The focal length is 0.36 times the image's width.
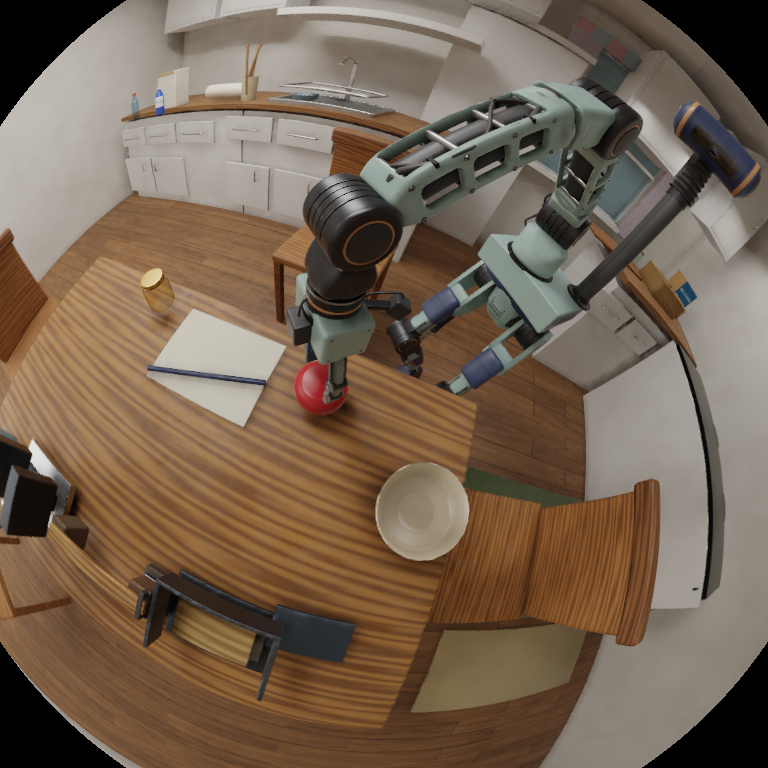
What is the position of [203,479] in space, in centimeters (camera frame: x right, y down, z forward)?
(-31.9, 16.9, 40.1)

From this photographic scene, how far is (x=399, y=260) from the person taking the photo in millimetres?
1870

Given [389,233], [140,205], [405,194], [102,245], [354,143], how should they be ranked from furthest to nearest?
[140,205]
[102,245]
[354,143]
[389,233]
[405,194]

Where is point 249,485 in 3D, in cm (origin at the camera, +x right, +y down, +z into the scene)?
(-23.4, 17.6, 42.4)

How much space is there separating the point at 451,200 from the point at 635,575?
2.743 ft

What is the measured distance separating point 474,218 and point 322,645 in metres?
2.668

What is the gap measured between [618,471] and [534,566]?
3.699 feet

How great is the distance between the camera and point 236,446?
0.445 meters

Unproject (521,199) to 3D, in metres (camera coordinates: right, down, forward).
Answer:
(1.186, -1.591, 1.832)

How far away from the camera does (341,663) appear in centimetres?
31.6

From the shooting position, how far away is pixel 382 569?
1.380 feet

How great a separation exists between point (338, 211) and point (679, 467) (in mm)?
1832

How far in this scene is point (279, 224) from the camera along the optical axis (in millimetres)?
1740

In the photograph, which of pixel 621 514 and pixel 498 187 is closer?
pixel 621 514

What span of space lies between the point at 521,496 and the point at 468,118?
5.244ft

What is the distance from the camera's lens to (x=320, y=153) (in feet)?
4.048

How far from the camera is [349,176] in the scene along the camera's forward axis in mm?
179

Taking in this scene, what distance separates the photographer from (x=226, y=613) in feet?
0.831

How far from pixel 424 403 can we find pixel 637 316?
164.6 centimetres

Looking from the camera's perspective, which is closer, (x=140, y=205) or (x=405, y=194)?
(x=405, y=194)

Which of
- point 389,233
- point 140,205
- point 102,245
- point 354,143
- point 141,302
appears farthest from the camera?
point 140,205

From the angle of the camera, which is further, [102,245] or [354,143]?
[102,245]

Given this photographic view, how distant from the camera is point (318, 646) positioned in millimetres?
312
